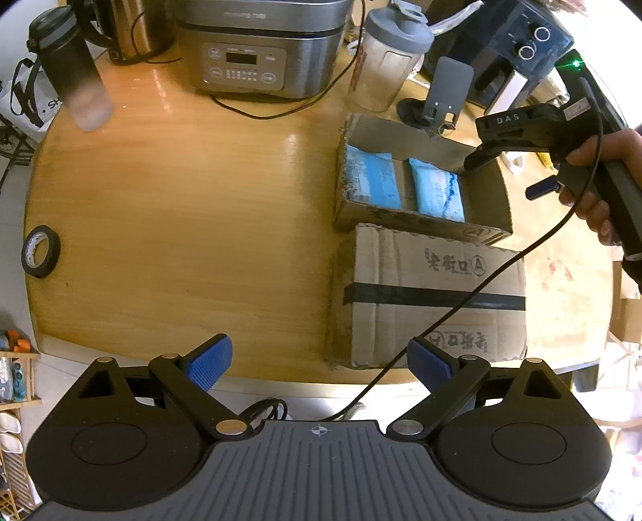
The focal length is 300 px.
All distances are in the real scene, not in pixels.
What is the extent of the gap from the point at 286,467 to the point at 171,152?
1.356ft

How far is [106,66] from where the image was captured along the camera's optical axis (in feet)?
1.221

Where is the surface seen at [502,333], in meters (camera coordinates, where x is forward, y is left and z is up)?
(0.276, -0.200, -0.068)

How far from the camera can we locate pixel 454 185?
0.385 metres

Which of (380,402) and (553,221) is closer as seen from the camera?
(380,402)

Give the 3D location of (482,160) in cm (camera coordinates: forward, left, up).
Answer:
(24.3, -15.8, 10.6)

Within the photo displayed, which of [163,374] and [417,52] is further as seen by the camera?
[417,52]

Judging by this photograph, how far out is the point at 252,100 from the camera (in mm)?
392

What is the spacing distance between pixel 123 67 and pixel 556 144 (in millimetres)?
671

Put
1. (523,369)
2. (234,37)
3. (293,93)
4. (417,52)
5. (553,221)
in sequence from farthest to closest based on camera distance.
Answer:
(553,221) → (293,93) → (417,52) → (234,37) → (523,369)

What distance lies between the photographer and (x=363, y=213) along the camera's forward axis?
1.017 ft

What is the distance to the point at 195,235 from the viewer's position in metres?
0.332

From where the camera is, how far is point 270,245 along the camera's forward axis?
0.344 m

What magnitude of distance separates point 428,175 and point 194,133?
0.334 metres

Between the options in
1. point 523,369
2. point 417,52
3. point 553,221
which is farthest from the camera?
point 553,221

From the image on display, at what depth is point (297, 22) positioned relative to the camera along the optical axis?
0.774 ft

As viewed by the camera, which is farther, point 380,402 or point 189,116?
point 189,116

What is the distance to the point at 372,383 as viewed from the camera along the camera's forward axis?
0.324 meters

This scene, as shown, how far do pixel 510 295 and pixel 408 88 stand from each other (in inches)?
16.12

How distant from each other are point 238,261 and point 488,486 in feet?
1.063

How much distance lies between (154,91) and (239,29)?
0.228 metres

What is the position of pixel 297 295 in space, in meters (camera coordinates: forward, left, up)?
(0.335, 0.024, -0.028)

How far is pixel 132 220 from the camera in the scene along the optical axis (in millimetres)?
321
